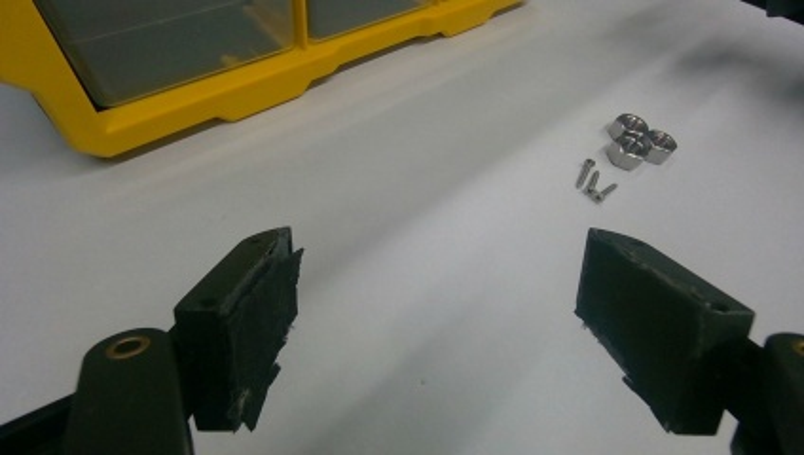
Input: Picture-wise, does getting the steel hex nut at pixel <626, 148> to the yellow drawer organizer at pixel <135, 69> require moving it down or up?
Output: up
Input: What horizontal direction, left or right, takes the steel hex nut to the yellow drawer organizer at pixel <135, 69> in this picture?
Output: left
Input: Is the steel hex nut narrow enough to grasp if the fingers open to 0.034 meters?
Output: Yep.
